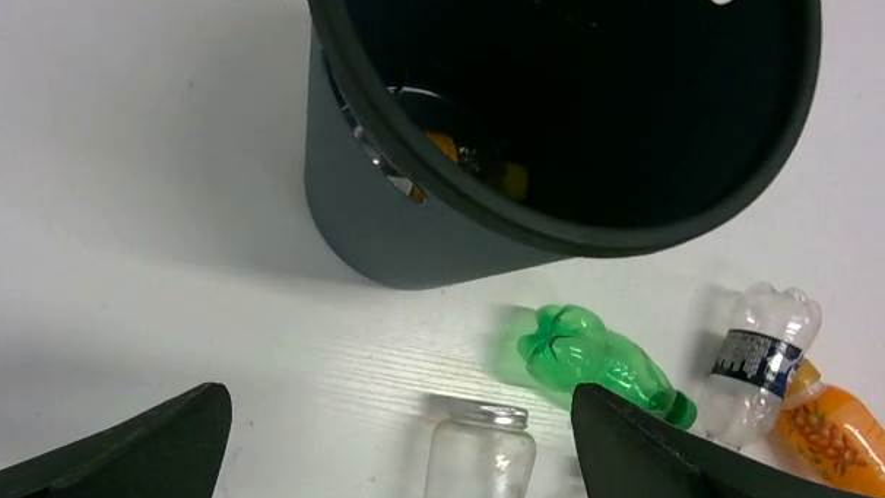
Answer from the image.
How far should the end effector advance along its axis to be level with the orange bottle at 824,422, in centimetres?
around 15 cm
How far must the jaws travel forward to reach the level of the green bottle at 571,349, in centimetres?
around 15 cm
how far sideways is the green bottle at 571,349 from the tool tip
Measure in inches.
right by 4 in
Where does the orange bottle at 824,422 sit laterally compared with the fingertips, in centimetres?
right by 33 cm
